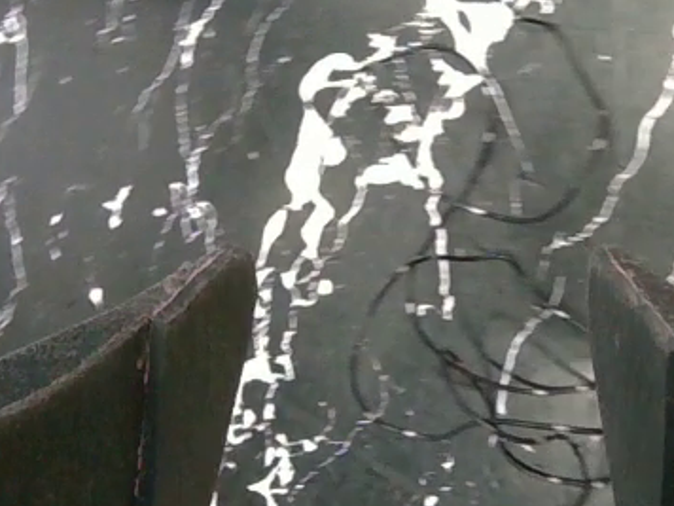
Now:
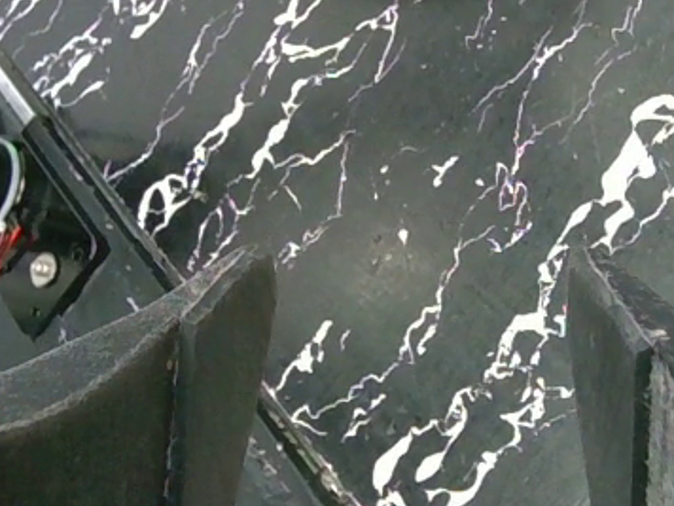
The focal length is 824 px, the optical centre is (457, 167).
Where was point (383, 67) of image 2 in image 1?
[21, 92]
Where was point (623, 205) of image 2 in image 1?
[319, 205]
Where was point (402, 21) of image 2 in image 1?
[29, 27]
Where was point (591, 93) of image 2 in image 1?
[252, 72]
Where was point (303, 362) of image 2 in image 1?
hidden
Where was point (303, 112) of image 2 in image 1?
out of view
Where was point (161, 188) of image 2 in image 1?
out of view
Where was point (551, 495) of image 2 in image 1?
out of view
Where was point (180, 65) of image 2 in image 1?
out of view
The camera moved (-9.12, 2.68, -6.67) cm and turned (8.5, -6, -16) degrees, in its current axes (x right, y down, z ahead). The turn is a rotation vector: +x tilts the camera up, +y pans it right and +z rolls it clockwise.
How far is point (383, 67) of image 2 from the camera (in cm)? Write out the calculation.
Match in image 1: (21, 92)
Lens distortion: small
With the camera's turn undone = (21, 92) rotated by (-8.5, 6, 16) degrees = (148, 115)
Parallax in x = 148 − 383 = -235 px
Pixels from centre = 148 − 457 = -309 px
Depth = (focal length × move right − pixels from centre × move ahead) ÷ parallax = (824 × (-9.12) − (-309) × (-6.67)) ÷ (-235) = (-7514.88 − 2061.03) ÷ (-235) = -9575.91 ÷ (-235) = 40.7 cm
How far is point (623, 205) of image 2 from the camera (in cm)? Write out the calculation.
Match in image 1: (319, 205)
Lens distortion: small
With the camera's turn undone = (319, 205) rotated by (-8.5, 6, 16) degrees = (382, 299)
Parallax in x = 382 − 623 = -241 px
Pixels from centre = 382 − 457 = -75 px
Depth = (focal length × move right − pixels from centre × move ahead) ÷ parallax = (824 × (-9.12) − (-75) × (-6.67)) ÷ (-241) = (-7514.88 − 500.25) ÷ (-241) = -8015.13 ÷ (-241) = 33.3 cm
